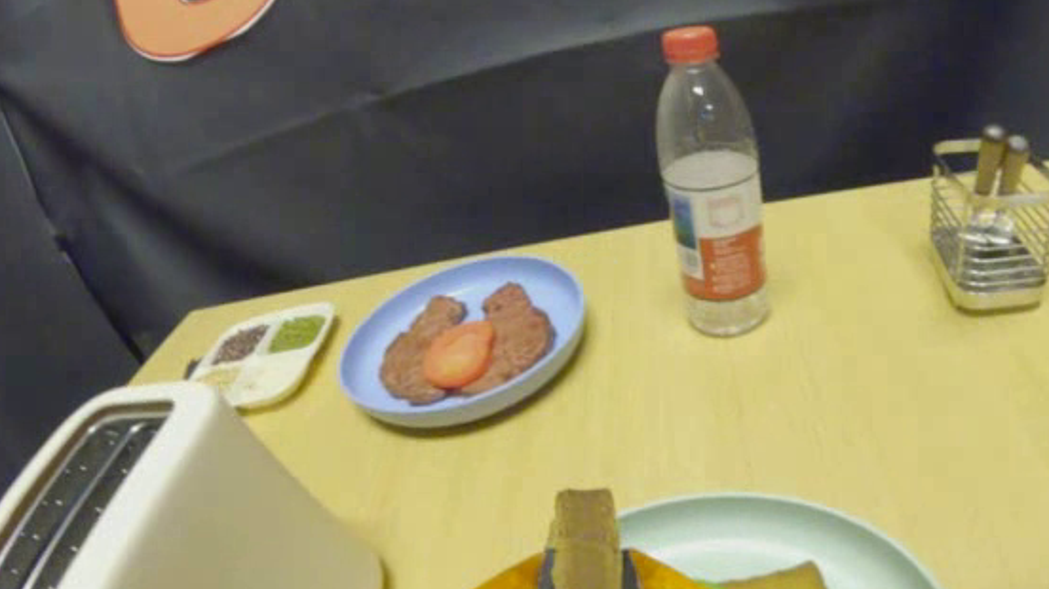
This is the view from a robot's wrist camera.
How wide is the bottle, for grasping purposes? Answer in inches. 2.4 in.
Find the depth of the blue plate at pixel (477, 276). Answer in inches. 22.6 in.
